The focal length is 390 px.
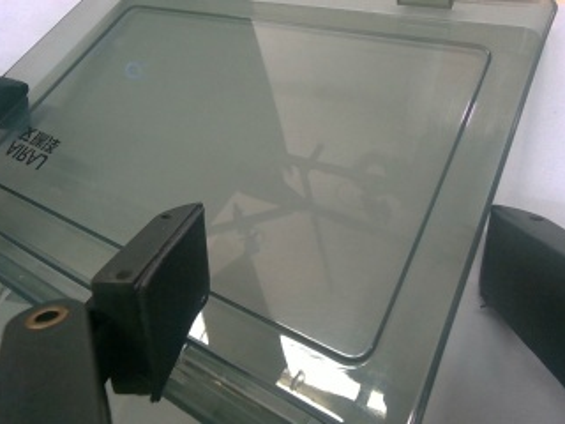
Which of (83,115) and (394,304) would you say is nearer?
(394,304)

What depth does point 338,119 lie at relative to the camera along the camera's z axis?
119 mm

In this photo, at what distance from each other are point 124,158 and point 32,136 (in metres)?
0.058

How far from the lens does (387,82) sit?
0.119 m

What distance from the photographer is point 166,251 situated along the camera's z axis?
7.0 centimetres

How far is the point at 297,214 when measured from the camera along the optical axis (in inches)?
4.14

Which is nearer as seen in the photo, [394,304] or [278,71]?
[394,304]

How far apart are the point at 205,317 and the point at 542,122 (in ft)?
0.368

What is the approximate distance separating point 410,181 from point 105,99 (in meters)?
0.141

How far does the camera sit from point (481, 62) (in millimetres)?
122

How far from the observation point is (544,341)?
0.224 feet

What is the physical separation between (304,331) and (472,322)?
4.6cm

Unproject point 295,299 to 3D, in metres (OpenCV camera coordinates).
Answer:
(0.003, 0.022, 0.095)

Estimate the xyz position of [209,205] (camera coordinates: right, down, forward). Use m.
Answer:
(-0.022, -0.002, 0.120)

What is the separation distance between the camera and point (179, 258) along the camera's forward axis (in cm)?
7.4

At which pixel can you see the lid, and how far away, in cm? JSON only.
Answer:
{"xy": [271, 151], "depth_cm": 12.2}

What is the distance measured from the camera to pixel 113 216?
0.133 m

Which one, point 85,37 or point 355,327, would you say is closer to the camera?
point 355,327
